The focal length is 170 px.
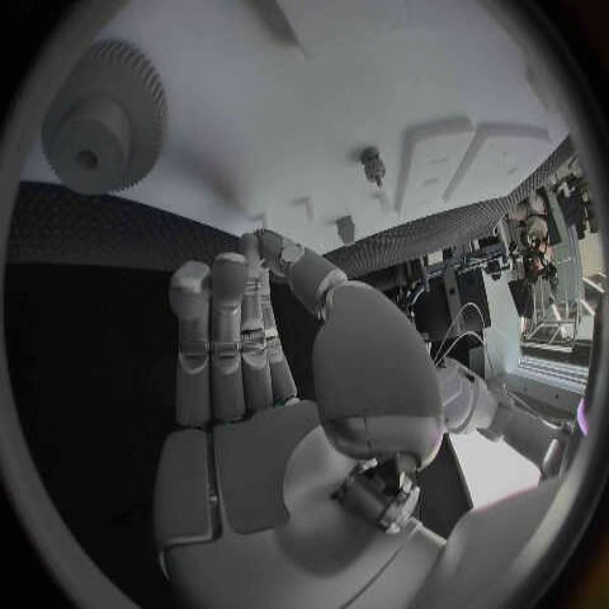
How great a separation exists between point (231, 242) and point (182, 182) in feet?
0.33

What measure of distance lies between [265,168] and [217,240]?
0.313 ft

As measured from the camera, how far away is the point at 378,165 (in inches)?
3.55

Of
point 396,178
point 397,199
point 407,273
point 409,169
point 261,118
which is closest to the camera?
point 261,118

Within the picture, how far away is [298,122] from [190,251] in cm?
15.5

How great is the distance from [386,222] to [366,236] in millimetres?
44

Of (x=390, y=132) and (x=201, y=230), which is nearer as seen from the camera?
(x=390, y=132)

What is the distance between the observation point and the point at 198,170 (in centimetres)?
7.7

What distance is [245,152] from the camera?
0.08 metres

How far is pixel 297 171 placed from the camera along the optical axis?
0.10 m

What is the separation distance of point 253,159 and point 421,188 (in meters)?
0.15

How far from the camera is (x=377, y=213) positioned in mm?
181

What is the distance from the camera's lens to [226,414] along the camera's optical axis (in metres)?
0.08

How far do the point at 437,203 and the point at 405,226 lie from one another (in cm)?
7.4

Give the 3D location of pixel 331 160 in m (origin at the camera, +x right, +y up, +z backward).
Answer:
(0.021, 0.076, -0.098)

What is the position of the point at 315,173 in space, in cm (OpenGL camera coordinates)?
(1.1, 7.3, -10.7)

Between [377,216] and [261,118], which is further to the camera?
[377,216]

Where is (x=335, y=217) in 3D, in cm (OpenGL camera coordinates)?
(3.8, 7.4, -17.3)

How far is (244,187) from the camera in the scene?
10.3cm

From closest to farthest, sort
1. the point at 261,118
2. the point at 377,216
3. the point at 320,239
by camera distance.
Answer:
1. the point at 261,118
2. the point at 377,216
3. the point at 320,239

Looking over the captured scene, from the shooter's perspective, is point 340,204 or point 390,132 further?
point 340,204

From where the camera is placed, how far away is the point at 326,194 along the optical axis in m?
0.13

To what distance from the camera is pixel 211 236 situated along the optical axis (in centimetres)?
15.1
